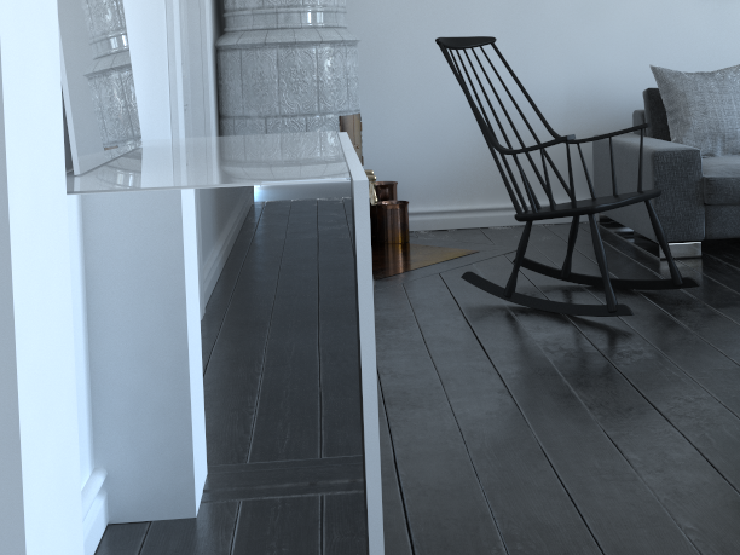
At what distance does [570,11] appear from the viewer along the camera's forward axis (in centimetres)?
557

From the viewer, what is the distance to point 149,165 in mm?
5628

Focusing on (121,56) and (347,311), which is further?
(121,56)

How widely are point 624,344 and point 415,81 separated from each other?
257 cm

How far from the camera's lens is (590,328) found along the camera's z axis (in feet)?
11.9

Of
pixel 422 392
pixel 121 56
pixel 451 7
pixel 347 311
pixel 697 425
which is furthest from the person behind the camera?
pixel 451 7

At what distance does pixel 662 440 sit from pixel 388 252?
268cm

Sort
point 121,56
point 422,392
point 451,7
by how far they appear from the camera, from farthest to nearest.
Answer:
1. point 451,7
2. point 422,392
3. point 121,56

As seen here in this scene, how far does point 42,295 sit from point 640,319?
2.88 meters

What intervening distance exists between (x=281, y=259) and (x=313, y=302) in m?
0.09

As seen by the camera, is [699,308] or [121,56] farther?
[699,308]

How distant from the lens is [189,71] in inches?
176

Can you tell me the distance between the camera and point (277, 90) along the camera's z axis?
4906 millimetres

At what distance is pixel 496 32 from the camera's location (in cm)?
557

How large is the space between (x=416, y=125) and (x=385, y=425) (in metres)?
3.08

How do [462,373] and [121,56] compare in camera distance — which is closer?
[121,56]

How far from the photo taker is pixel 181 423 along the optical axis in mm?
1771

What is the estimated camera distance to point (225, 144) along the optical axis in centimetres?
585

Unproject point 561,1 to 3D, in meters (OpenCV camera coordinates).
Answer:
(1.03, -1.47, 5.55)

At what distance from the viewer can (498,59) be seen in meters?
5.60

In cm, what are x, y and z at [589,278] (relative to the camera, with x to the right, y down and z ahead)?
(86, 0, 423)

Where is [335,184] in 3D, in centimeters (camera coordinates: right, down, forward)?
(-6, -15, 171)

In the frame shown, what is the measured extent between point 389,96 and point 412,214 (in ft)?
2.12
